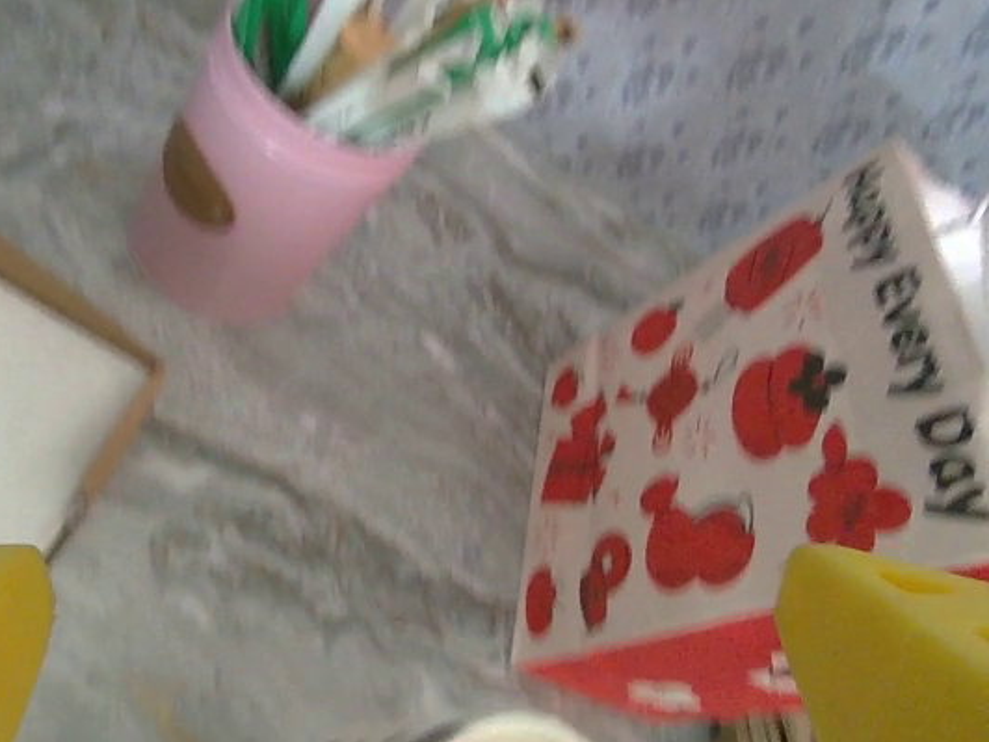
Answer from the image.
Prompt: If this photo were mirrored left to right, would the pink cup end up on the left half?
(A) yes
(B) no
Response: B

Prompt: Mirror this picture across its vertical midline: is the red-and-white paper bag located at (789,402) now left or right of centre?
(A) left
(B) right
Response: A

